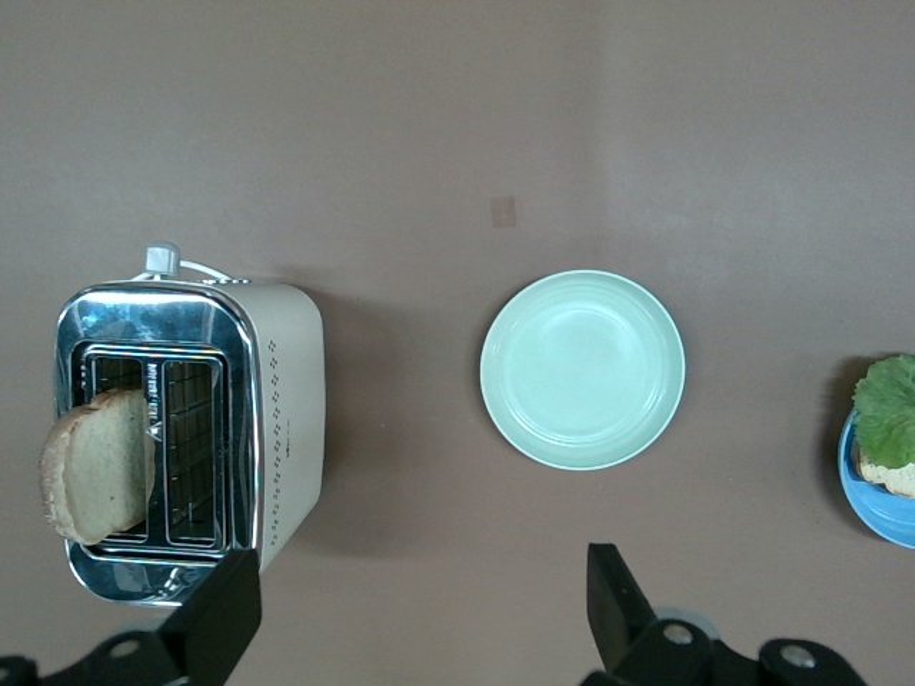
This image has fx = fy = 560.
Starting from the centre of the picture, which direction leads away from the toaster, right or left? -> right
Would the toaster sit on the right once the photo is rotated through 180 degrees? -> yes
